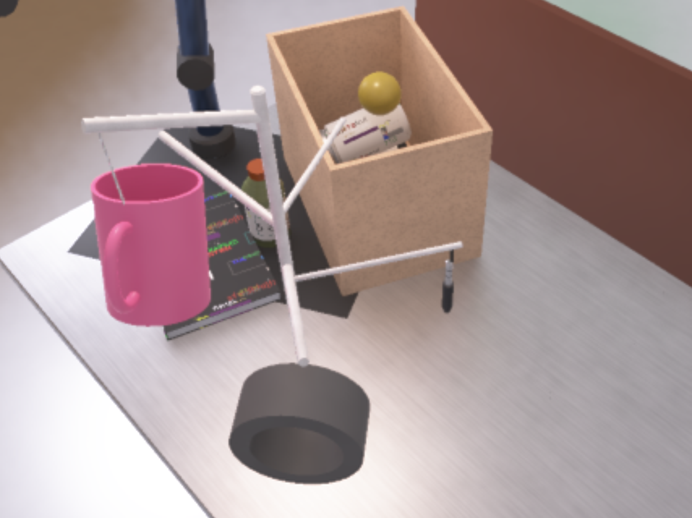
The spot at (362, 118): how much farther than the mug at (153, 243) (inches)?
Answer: Approximately 18.2 inches
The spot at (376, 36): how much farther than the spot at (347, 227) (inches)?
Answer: Approximately 6.7 inches
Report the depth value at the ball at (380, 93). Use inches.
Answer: Approximately 41.4 inches
